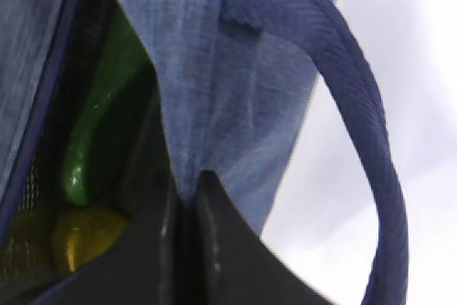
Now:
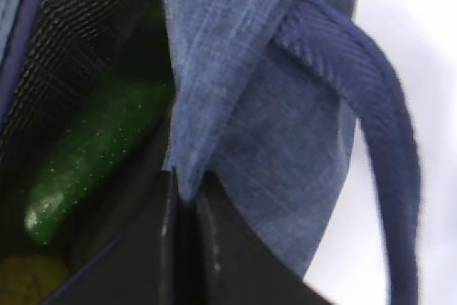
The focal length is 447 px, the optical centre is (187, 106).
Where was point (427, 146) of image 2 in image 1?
[393, 96]
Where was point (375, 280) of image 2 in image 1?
[337, 210]
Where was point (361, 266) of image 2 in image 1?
[327, 198]
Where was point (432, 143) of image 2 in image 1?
[399, 94]
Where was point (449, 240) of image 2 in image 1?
[403, 178]
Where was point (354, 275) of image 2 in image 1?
[320, 205]
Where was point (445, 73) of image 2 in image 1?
[418, 29]
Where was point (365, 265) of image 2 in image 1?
[330, 197]
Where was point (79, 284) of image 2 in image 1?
on the gripper
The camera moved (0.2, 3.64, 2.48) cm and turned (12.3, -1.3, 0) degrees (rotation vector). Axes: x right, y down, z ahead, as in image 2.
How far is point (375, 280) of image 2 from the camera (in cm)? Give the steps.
Same point in image 1: (337, 210)
Lens distortion: small
Without the rotation = (337, 210) rotated by (-12.3, 1.3, 0) degrees = (361, 320)
Parallax in y = 320 − 280 = 40 px
Pixels from centre = 320 − 106 = 214 px
Depth = (focal length × move down − pixels from centre × move ahead) / parallax = (447 × 3.64 − 214 × 2.48) / 40 = (1627.08 − 530.72) / 40 = 1096.36 / 40 = 27.4 cm
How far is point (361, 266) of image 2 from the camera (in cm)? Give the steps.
Same point in image 1: (327, 198)
Lens distortion: small
Without the rotation = (327, 198) rotated by (-12.3, 1.3, 0) degrees = (349, 306)
Parallax in y = 306 − 266 = 40 px
Pixels from centre = 306 − 106 = 200 px
Depth = (focal length × move down − pixels from centre × move ahead) / parallax = (447 × 3.64 − 200 × 2.48) / 40 = (1627.08 − 496) / 40 = 1131.08 / 40 = 28.3 cm
